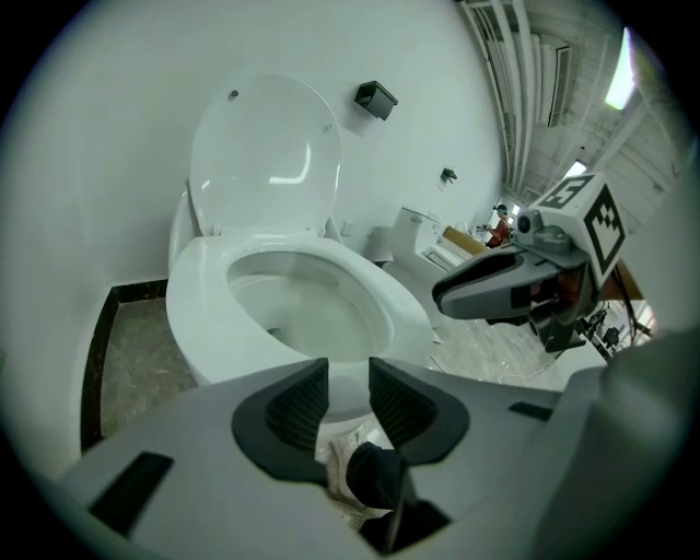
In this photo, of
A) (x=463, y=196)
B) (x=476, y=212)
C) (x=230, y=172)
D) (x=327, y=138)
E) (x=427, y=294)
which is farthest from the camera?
(x=476, y=212)

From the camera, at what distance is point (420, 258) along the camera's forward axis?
3.092 ft

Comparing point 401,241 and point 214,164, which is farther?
point 401,241

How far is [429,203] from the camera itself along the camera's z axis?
56.40 inches

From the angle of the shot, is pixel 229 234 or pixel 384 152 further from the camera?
pixel 384 152

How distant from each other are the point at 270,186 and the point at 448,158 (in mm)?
1640

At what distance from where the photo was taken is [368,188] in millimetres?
927

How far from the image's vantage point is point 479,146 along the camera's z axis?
4.441ft

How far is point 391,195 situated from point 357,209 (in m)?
0.31

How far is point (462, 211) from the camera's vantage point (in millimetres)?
2086

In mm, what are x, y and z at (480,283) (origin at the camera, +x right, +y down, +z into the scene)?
(103, 4, 109)

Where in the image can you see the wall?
(98, 142)

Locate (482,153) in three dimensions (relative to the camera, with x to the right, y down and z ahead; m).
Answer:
(1.766, -1.660, 1.508)

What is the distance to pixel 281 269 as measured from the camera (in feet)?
1.34

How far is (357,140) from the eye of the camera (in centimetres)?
69.4

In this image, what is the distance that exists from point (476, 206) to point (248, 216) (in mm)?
3428

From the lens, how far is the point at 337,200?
2.815 ft

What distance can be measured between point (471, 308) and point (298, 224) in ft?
1.45

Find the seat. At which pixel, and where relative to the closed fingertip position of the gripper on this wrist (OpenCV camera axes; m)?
[266,153], offset (-0.205, -0.350, 0.201)
